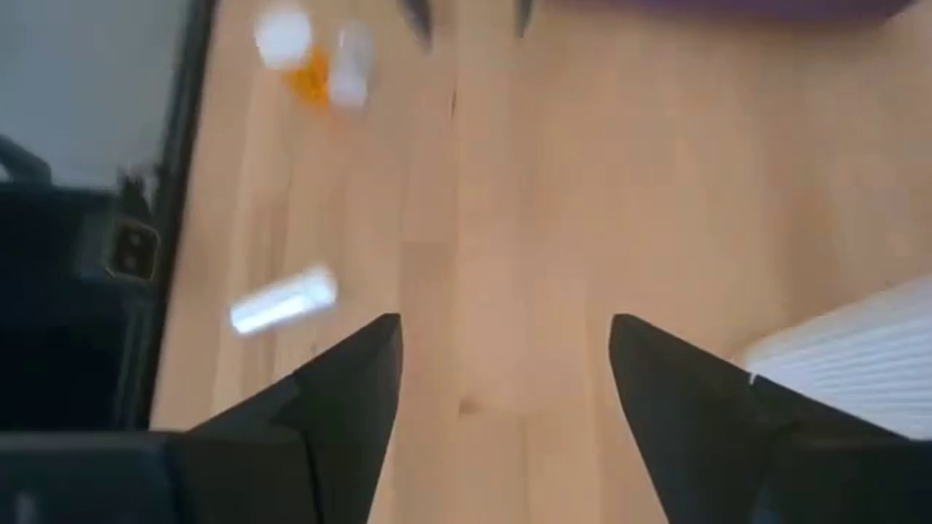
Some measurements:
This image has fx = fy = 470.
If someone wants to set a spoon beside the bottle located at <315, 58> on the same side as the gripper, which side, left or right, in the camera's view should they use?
right
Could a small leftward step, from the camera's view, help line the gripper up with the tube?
yes
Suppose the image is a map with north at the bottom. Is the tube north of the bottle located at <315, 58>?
yes
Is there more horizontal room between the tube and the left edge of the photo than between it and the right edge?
no
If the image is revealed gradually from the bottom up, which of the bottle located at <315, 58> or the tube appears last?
the bottle
